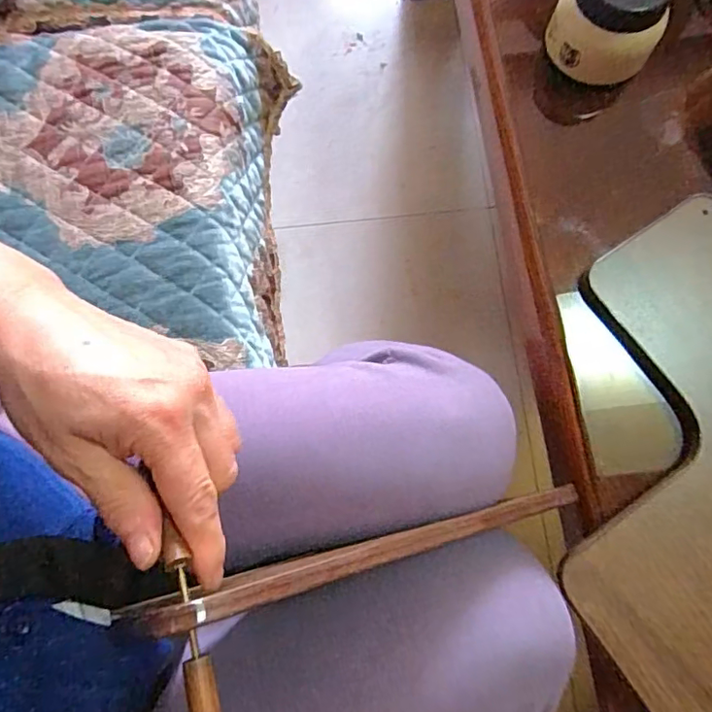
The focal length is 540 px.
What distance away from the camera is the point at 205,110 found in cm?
52.9

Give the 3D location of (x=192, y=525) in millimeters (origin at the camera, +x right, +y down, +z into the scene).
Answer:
(-69, 71, 233)

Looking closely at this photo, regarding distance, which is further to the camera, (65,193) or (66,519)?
(65,193)

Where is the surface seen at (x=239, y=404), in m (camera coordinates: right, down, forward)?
(-0.077, 0.032, 0.361)

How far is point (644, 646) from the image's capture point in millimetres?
339

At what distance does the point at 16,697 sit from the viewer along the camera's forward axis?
263 mm

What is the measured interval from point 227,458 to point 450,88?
917mm

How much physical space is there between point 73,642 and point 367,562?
0.526 ft

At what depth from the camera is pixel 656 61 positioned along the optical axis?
47.2cm

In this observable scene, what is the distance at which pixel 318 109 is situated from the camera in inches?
38.09

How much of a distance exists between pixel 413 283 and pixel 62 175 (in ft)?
1.77

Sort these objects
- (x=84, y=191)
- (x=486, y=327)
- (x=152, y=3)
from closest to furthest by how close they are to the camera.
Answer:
(x=84, y=191) → (x=152, y=3) → (x=486, y=327)

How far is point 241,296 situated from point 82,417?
0.30m

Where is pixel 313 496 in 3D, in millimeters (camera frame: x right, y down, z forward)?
(-26, 87, 340)

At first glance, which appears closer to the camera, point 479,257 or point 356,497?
point 356,497

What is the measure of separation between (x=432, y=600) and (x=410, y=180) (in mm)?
760

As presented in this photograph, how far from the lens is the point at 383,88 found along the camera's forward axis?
0.98 m

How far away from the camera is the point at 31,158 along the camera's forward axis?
1.705 ft

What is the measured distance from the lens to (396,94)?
3.207ft

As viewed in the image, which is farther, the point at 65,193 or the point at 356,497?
the point at 65,193

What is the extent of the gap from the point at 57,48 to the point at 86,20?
0.05m

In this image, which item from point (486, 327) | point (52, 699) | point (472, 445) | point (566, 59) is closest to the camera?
point (52, 699)

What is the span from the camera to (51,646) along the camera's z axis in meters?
0.28
